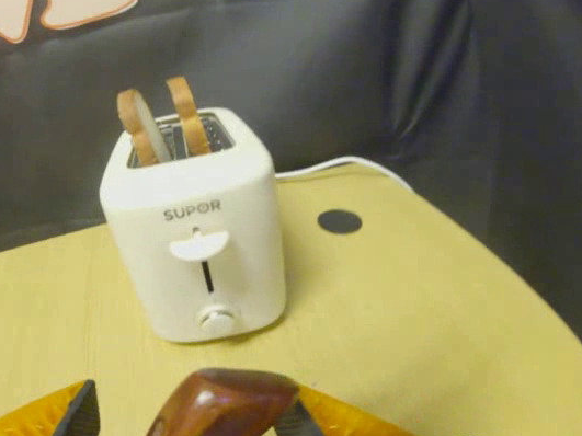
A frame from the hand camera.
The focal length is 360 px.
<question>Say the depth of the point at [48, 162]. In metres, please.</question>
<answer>0.498 m</answer>
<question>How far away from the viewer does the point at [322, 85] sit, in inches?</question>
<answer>22.1 in</answer>
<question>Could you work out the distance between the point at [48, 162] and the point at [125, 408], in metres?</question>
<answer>0.494 m</answer>
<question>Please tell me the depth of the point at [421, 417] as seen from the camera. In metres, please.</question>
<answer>0.226 m</answer>
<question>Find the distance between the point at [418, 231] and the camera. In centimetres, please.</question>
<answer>44.4 cm</answer>
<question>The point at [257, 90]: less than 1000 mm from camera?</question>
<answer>yep</answer>
